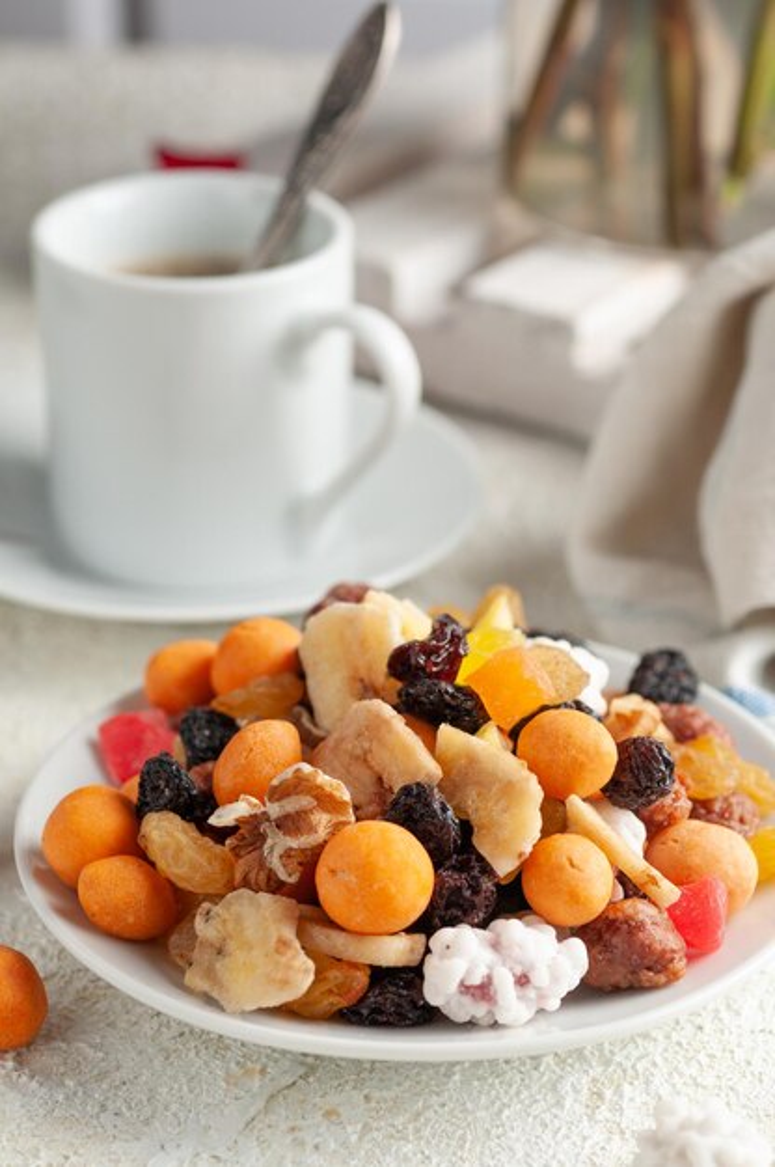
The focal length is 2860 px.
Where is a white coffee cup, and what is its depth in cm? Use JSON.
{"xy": [203, 381], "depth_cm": 52.2}
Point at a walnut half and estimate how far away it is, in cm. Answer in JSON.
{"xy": [289, 828], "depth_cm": 39.6}
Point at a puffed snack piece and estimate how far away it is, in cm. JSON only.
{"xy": [502, 970], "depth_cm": 38.6}
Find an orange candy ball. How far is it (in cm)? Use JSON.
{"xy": [375, 877], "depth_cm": 38.7}
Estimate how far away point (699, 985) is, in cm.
39.6
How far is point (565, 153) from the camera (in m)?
0.648
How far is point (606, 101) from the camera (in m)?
0.631
